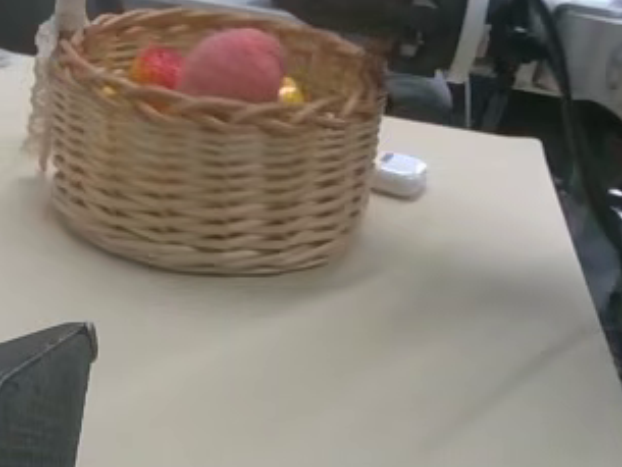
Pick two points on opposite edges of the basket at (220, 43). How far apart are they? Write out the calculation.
Physical size: about 17.6 cm
Opposite edges: (55, 14), (382, 73)
Size in the image = sqrt((382 - 55)^2 + (73 - 14)^2) = 332 px
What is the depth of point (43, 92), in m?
0.426
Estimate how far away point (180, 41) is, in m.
0.515
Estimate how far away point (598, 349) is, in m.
0.399
